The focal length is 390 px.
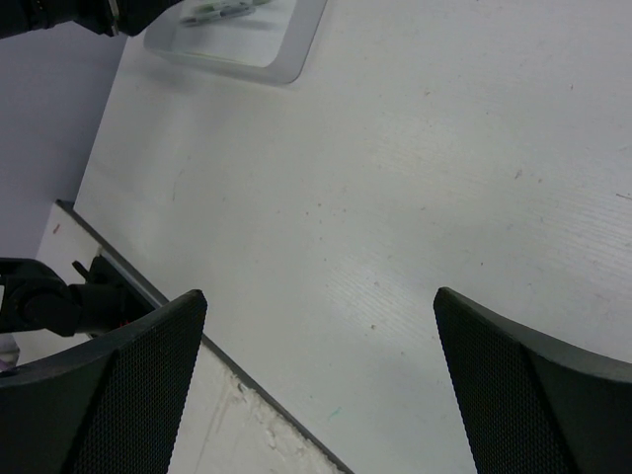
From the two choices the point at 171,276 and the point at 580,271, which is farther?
the point at 171,276

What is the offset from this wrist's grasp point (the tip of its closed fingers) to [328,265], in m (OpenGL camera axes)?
(0.005, -0.002, -0.203)

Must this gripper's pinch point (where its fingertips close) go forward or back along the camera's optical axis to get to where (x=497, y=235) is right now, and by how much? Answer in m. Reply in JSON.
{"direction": "forward", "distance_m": 0.125}

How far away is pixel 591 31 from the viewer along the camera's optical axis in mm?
256

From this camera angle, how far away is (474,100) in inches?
11.60

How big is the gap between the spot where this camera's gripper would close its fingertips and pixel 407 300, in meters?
0.173

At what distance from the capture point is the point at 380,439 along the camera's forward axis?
306 millimetres

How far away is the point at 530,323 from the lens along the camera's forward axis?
25.7cm

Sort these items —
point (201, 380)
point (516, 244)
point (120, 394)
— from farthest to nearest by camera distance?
point (201, 380) → point (516, 244) → point (120, 394)

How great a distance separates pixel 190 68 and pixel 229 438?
17.78 inches

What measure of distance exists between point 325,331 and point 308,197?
4.96 inches

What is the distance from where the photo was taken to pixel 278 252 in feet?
1.270

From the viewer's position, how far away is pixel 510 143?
0.277 m

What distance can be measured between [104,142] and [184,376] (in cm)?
61.7

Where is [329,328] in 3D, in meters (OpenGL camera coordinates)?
(0.005, -0.075, -0.345)

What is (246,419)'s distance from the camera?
379 mm

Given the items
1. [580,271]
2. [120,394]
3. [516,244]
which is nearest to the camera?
[120,394]

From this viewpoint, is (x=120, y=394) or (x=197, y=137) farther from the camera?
(x=197, y=137)

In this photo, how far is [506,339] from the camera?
0.311 feet

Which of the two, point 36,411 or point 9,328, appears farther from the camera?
point 9,328

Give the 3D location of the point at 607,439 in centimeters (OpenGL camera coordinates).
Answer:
(4.6, -3.2, -6.2)

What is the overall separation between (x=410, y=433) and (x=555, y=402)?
0.248 meters

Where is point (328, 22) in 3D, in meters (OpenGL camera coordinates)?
(0.004, 0.221, -0.385)

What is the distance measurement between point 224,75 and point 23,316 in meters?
0.346

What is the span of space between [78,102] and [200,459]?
0.589m

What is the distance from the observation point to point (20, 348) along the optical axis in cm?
69.1

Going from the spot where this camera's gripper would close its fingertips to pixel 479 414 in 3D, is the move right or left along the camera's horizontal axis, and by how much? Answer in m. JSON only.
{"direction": "right", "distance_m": 0.046}
